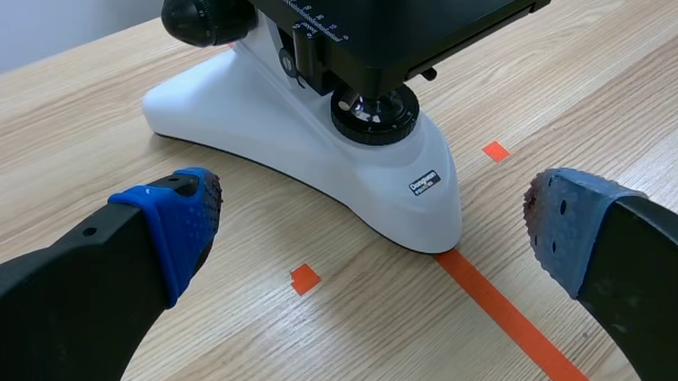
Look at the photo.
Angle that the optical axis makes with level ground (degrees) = 55
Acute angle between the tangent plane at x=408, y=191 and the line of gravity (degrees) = 75
